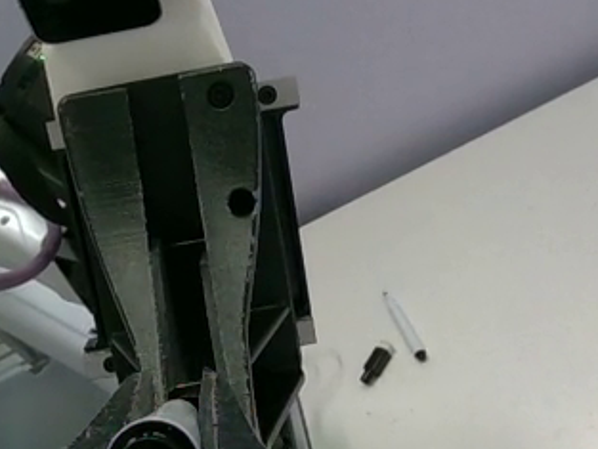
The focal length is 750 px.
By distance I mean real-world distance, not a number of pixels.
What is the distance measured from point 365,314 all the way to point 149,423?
610mm

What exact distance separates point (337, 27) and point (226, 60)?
49.6 centimetres

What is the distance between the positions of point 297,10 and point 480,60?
194 millimetres

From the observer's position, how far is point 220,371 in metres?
0.184

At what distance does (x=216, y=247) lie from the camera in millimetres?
201

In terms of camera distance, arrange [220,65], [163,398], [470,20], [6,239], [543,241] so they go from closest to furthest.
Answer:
[163,398] < [220,65] < [6,239] < [543,241] < [470,20]

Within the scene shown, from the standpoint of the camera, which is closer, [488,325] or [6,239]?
[6,239]

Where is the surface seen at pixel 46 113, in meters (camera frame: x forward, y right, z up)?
(0.294, -0.100, 0.044)

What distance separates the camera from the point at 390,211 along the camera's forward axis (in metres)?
0.779

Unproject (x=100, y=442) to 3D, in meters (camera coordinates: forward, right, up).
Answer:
(0.102, -0.028, -0.031)

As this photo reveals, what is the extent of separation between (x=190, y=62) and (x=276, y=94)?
0.030 metres

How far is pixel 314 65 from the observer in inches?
29.06

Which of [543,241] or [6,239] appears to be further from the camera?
[543,241]

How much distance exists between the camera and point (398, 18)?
72.7 centimetres

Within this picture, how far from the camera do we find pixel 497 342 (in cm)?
62.2

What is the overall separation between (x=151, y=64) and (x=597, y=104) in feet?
2.016

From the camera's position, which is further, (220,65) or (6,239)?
(6,239)

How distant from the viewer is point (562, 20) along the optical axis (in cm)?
76.6

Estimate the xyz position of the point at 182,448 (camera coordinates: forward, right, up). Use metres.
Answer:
(0.097, -0.016, -0.030)

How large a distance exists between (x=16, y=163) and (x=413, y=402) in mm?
412

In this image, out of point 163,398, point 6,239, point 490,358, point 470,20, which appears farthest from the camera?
point 470,20

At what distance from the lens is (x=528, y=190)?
71.9cm

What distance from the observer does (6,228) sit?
1.286 ft
